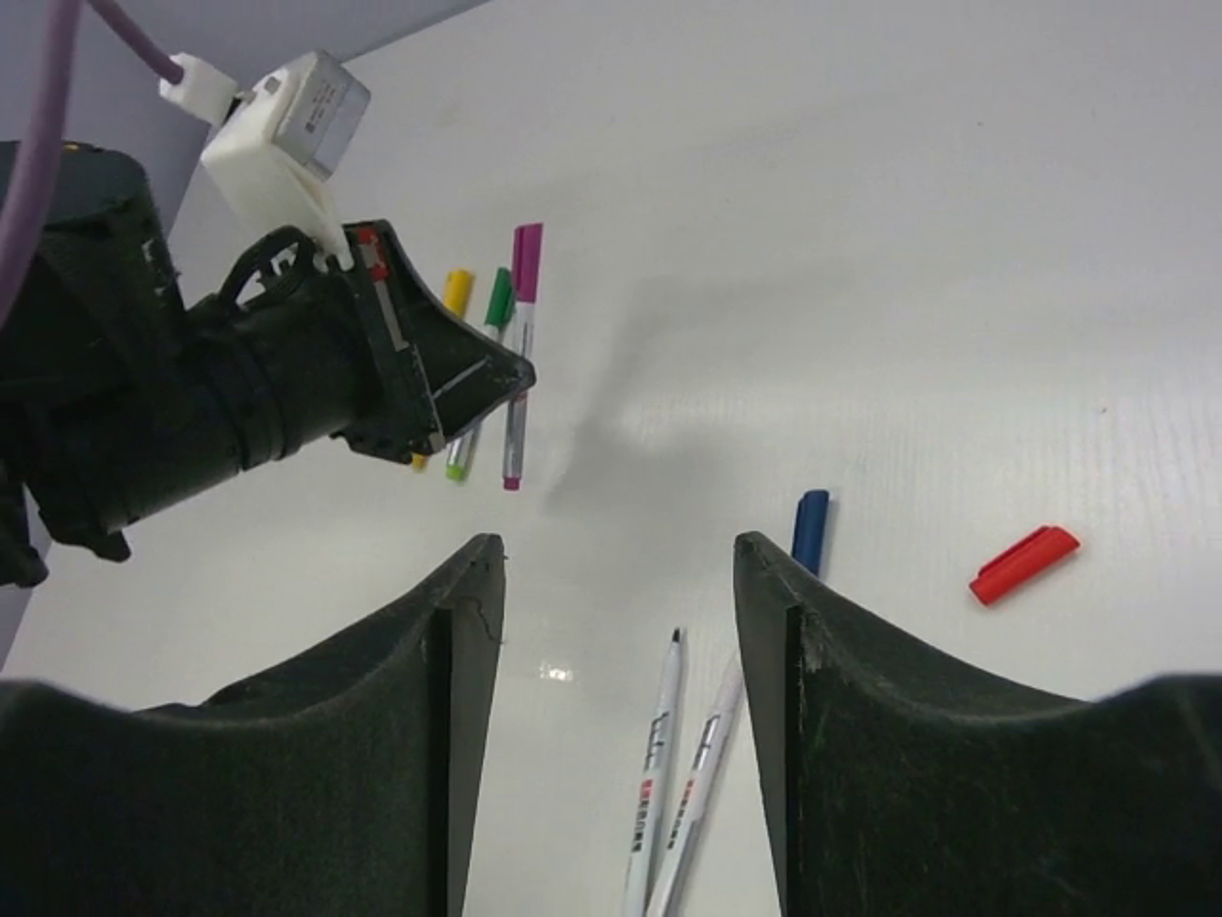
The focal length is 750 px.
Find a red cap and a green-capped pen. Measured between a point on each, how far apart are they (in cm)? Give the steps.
Red cap: pixel (1051, 543), depth ~ 28.3 cm
Green-capped pen: pixel (499, 316), depth ~ 47.9 cm
Difference in the image plane ~ 27.3 cm
Depth difference = 47.9 - 28.3 = 19.6 cm
Straight-line distance = sqrt(difference in the image plane**2 + depth difference**2) = sqrt(27.3**2 + 19.6**2) = 33.6 cm
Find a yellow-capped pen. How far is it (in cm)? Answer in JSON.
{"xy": [461, 281], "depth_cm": 50.6}
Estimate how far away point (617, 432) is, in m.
0.410
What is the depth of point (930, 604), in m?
0.306
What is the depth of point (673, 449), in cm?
39.0
